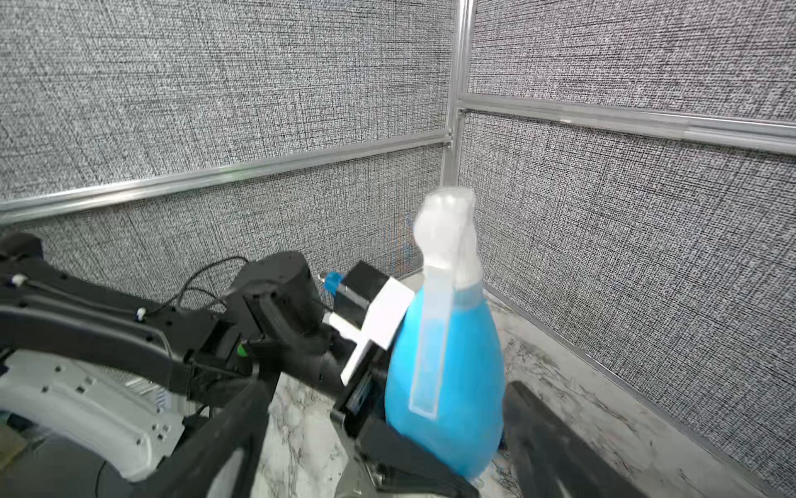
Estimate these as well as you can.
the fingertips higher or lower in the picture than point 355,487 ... higher
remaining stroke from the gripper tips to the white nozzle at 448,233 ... 6.7 cm
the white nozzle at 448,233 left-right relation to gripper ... right
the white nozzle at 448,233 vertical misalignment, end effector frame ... up 2.8 cm
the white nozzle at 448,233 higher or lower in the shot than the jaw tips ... higher
